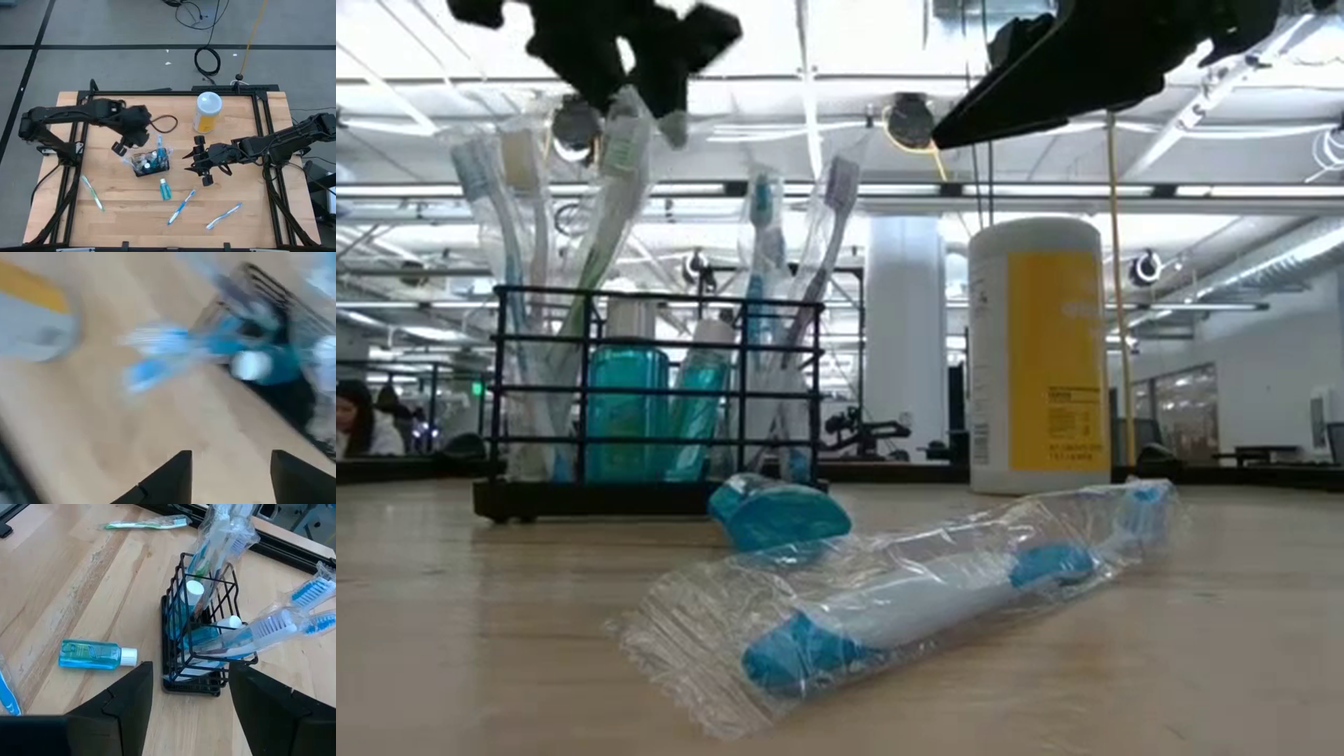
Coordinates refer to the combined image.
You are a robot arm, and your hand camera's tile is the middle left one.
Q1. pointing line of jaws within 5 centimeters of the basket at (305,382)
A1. No.

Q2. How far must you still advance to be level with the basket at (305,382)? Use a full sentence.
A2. The approach depth from the fingertips to the basket at (305,382) is about 18.6 centimeters.

